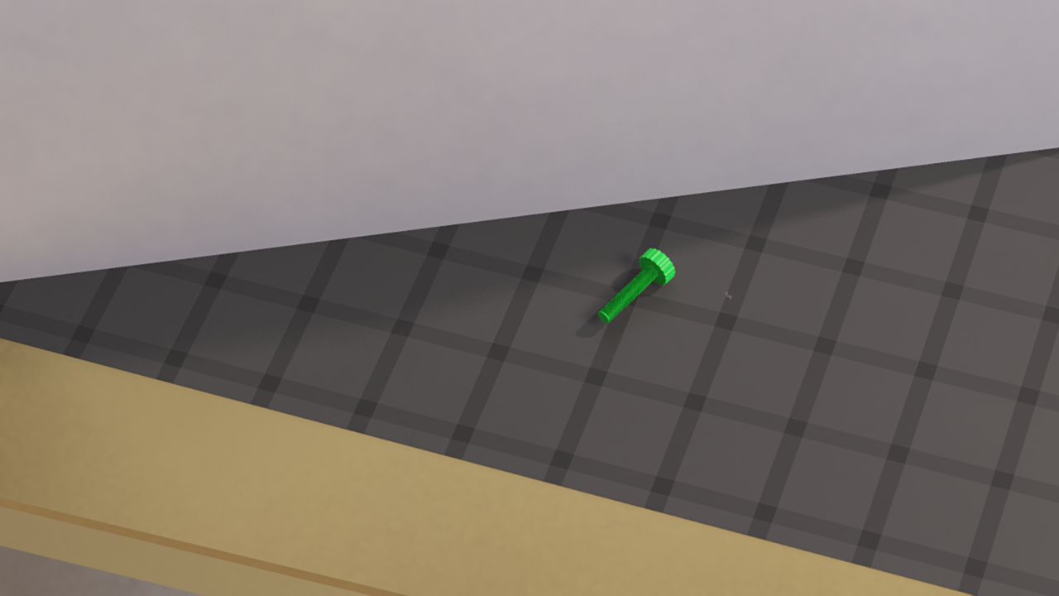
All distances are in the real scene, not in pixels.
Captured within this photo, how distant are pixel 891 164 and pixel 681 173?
7.2cm

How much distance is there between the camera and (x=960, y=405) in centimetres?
95.6

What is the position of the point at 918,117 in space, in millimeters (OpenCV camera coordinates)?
(129, -60, 995)

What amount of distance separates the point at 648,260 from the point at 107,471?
188 millimetres

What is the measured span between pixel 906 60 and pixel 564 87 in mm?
111

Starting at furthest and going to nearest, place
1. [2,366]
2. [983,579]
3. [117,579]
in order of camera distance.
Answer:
[117,579], [2,366], [983,579]

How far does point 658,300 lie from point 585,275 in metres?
0.03

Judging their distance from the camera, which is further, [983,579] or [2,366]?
[2,366]

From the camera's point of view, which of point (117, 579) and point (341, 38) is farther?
point (117, 579)

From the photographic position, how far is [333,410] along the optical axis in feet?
3.18

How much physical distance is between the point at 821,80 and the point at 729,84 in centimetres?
3.0

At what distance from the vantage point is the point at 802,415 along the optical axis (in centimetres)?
95.7

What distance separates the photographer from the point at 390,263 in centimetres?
100.3

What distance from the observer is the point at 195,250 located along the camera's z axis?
1.01m

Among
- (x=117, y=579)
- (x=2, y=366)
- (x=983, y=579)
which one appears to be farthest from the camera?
(x=117, y=579)

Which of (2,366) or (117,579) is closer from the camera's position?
(2,366)

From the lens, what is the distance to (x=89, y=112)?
3.102 feet

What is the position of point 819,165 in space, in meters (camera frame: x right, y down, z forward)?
(0.097, -0.044, 1.009)

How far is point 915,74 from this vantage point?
3.206 feet

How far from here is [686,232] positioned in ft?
3.29

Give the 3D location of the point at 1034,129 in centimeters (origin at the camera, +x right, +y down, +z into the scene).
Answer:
(16.9, -5.6, 100.7)

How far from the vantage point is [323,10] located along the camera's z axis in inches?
36.26

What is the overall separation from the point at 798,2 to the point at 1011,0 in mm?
69
